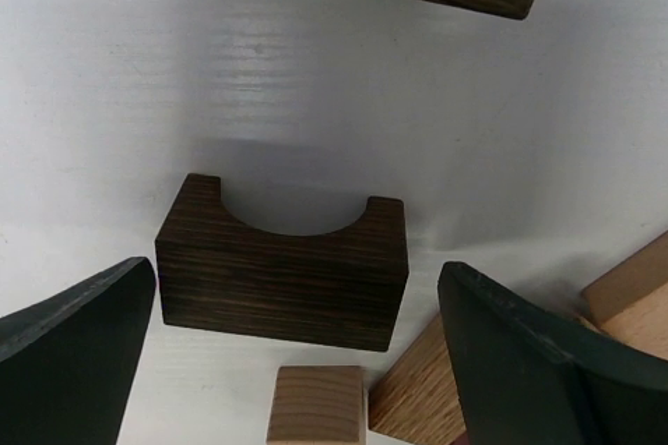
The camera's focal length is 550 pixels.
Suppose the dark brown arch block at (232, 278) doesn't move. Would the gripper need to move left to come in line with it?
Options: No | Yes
Yes
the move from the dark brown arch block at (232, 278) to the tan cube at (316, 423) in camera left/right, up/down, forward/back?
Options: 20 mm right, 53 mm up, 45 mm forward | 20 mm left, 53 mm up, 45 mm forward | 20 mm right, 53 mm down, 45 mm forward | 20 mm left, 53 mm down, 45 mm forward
20 mm right, 53 mm down, 45 mm forward
